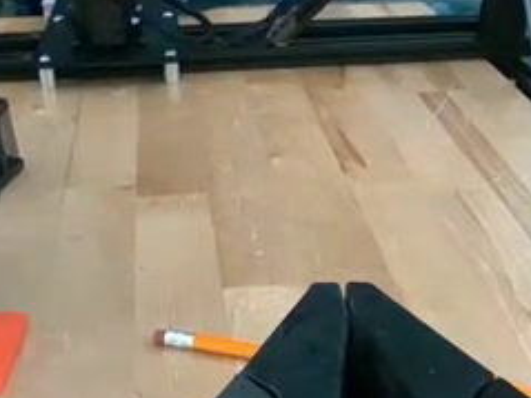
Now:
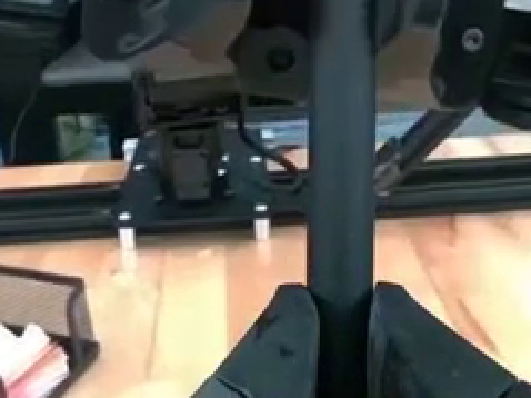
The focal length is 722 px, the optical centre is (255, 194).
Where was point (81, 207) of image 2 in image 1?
[4, 52]
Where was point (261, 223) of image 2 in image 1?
[170, 67]
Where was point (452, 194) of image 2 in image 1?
[343, 47]
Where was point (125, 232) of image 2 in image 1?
[45, 73]
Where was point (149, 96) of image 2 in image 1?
out of view
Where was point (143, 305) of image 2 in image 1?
[62, 132]
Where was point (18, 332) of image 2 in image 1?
out of view
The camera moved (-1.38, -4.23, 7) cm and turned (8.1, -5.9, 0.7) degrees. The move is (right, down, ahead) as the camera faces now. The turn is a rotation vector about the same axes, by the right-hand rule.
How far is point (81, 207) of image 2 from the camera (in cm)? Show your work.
Match in image 1: (4, 52)
Lens distortion: small
Corrected for the turn = (4, 52) rotated by (-8.1, 5.9, -0.7) degrees = (87, 161)
Shift in y = 161 - 207 = -46 px
Pixels from centre = 161 - 194 = -33 px
Depth = (focal length · move down - pixels from centre · move ahead) / shift = (722 · (-4.23) - (-33) · 7) / (-46) = (-3054.06 - (-231)) / (-46) = -2823.06 / (-46) = 61.4 cm
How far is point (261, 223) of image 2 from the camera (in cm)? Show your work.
Match in image 1: (170, 67)
Lens distortion: small
Corrected for the turn = (170, 67) rotated by (-8.1, 5.9, -0.7) degrees = (245, 172)
Shift in y = 172 - 223 = -51 px
Pixels from centre = 172 - 194 = -22 px
Depth = (focal length · move down - pixels from centre · move ahead) / shift = (722 · (-4.23) - (-22) · 7) / (-51) = (-3054.06 - (-154)) / (-51) = -2900.06 / (-51) = 56.9 cm
